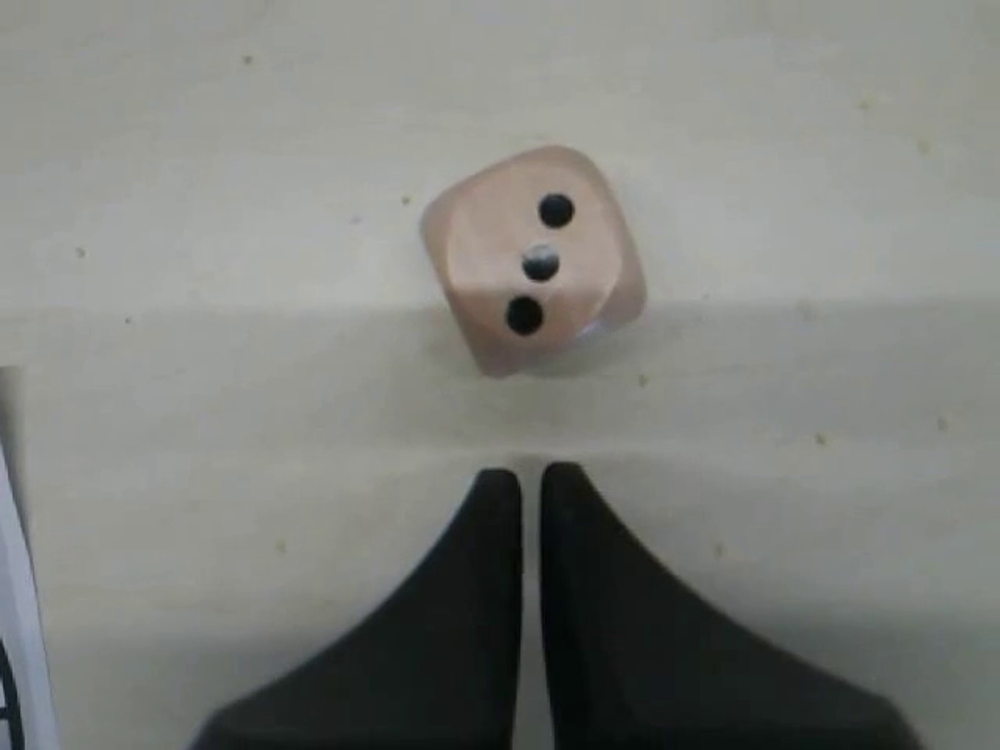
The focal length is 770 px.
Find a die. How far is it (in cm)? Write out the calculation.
Pixel: (528, 242)
Edge pixels: (495, 166), (572, 343)
Apparent size = √((572 − 495)² + (343 − 166)²) = 193 px
Physical size ≈ 2.8 cm
Depth = focal length × physical size / apparent size = 770 × 2.8 / 193 = 11.2 cm
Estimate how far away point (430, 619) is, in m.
0.074
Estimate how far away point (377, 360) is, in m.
0.141
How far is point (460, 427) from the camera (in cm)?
14.1
